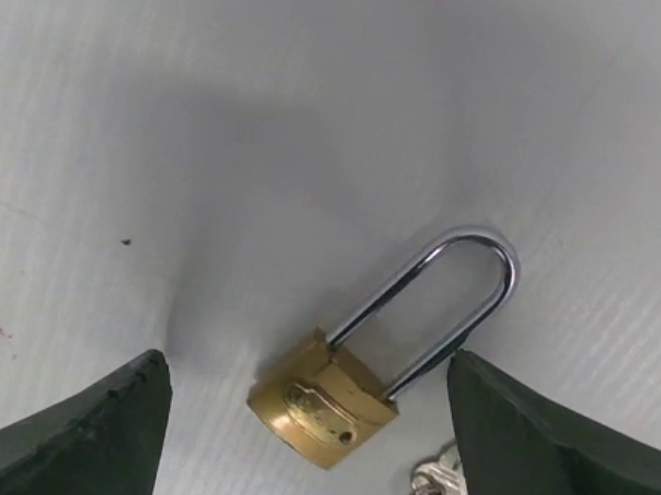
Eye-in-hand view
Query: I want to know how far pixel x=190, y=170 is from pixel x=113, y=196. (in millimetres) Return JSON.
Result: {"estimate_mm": 20}
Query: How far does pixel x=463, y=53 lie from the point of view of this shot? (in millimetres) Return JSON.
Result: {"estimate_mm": 128}
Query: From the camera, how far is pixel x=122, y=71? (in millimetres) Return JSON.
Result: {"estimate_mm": 130}
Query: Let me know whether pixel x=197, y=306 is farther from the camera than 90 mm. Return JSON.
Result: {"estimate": true}
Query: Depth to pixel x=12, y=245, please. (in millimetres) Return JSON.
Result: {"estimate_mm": 144}
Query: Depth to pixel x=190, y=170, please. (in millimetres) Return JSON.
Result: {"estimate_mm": 137}
